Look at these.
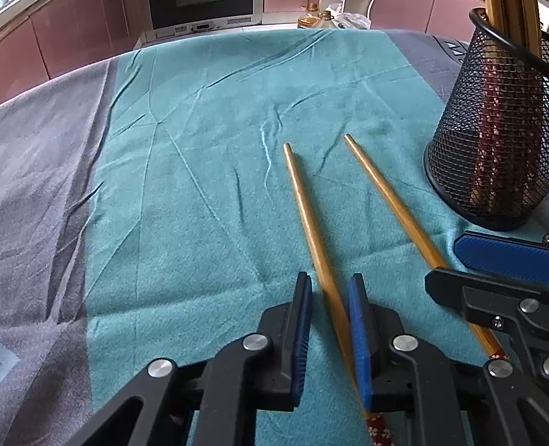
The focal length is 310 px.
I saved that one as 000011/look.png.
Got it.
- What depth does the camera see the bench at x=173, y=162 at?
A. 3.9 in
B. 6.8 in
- B. 6.8 in
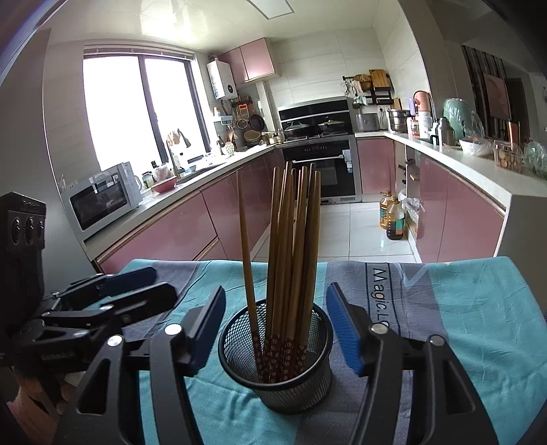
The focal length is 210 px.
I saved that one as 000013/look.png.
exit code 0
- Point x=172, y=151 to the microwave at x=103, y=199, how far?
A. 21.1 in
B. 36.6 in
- B. 36.6 in
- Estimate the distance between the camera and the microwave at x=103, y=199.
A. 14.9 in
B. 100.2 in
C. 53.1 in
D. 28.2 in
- D. 28.2 in
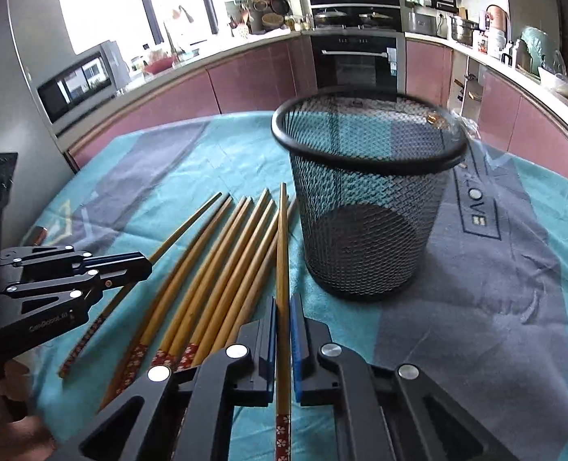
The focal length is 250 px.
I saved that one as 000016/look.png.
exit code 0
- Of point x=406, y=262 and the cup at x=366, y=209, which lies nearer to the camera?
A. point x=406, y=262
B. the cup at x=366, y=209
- B. the cup at x=366, y=209
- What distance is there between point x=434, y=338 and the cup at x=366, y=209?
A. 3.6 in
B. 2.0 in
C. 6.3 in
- A. 3.6 in
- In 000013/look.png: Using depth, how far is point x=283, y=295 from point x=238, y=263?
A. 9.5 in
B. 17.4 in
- A. 9.5 in
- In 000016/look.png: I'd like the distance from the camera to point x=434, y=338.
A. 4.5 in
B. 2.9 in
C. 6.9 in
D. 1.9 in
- A. 4.5 in
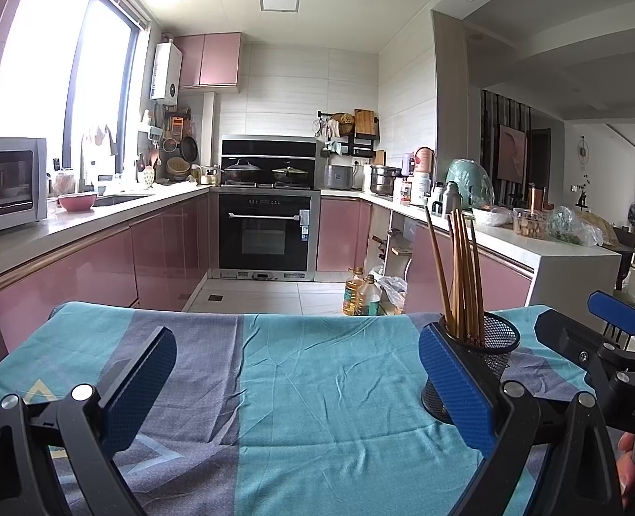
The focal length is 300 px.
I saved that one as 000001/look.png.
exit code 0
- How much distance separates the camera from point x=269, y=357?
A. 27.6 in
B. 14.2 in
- B. 14.2 in
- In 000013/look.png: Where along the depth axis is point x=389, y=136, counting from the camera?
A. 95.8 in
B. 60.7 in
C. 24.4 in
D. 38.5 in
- B. 60.7 in
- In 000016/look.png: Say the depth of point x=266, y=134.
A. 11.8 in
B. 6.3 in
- A. 11.8 in
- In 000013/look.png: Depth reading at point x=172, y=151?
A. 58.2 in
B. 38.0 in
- A. 58.2 in
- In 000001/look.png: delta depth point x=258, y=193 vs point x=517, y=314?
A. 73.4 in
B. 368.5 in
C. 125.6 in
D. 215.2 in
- A. 73.4 in
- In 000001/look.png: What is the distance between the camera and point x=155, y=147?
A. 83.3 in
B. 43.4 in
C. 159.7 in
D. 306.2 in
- A. 83.3 in
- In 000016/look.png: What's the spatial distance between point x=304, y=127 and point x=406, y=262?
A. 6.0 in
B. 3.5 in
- B. 3.5 in
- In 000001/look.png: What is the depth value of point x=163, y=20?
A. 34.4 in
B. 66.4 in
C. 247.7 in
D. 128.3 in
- B. 66.4 in
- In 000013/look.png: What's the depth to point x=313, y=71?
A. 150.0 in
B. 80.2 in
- B. 80.2 in
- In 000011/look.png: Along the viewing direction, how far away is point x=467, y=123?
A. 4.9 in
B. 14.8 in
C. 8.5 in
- A. 4.9 in
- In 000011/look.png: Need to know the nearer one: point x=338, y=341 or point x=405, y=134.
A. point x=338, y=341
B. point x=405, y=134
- A. point x=338, y=341
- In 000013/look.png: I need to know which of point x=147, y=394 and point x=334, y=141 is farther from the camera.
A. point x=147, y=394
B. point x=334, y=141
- B. point x=334, y=141
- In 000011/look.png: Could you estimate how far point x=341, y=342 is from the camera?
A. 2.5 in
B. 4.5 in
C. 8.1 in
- B. 4.5 in
